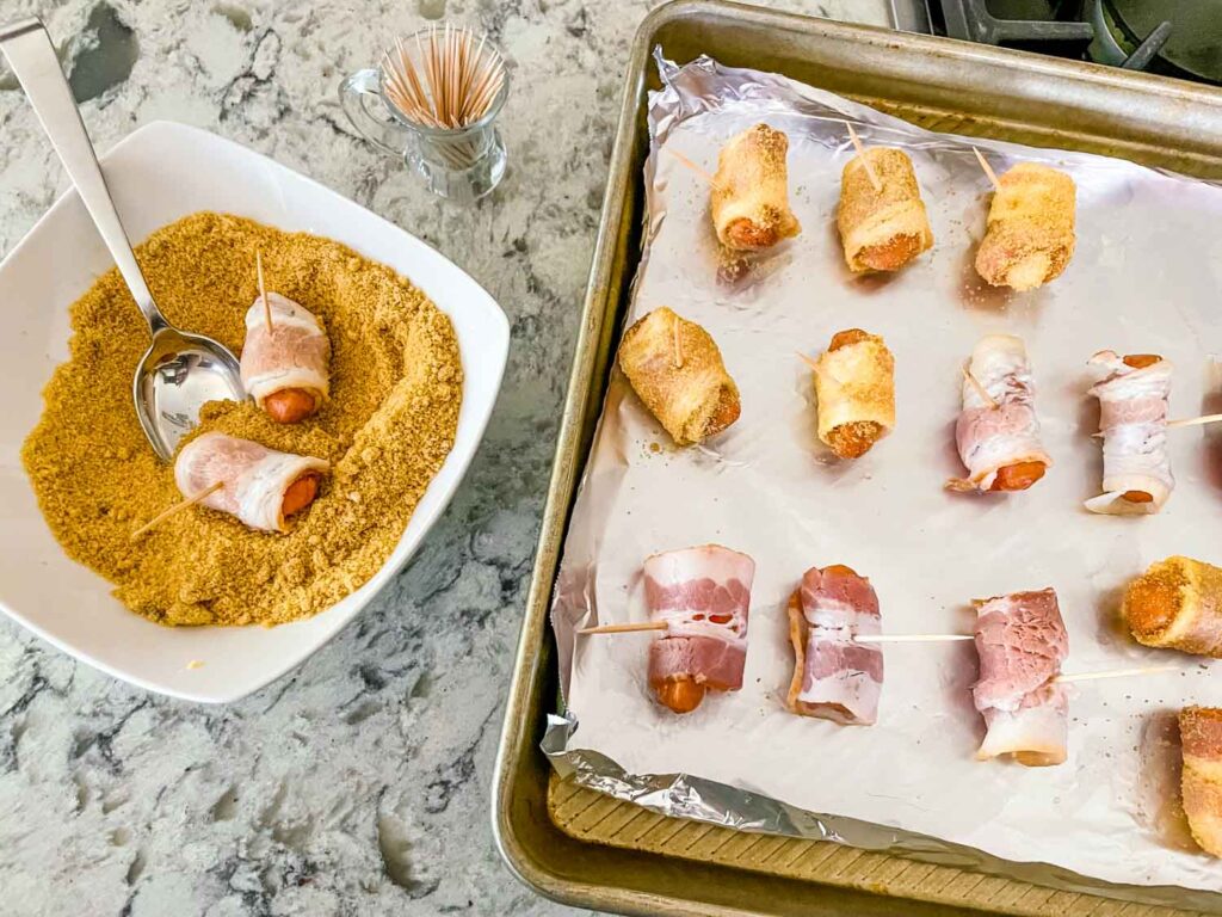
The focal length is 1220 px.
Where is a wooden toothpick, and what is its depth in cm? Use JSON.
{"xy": [1117, 672], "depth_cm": 36.9}
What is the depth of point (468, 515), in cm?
40.7
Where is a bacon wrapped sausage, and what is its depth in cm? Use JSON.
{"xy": [1022, 677], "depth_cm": 36.8}
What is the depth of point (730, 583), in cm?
36.9
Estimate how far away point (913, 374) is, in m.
0.414
